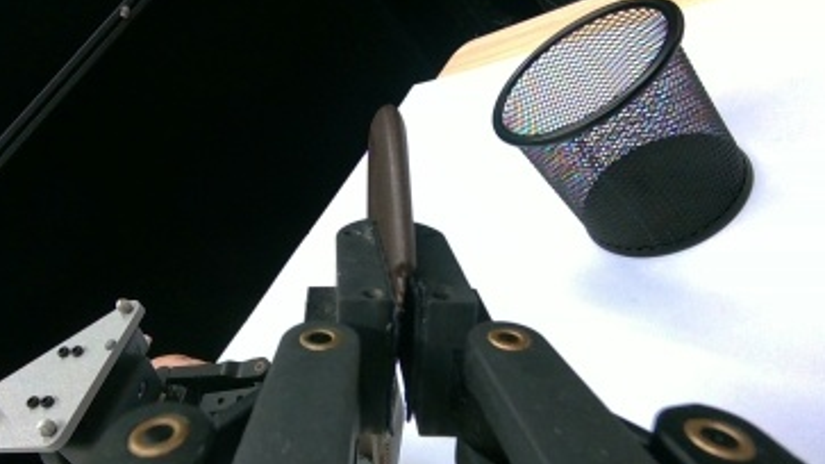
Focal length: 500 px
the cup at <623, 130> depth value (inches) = 8.1
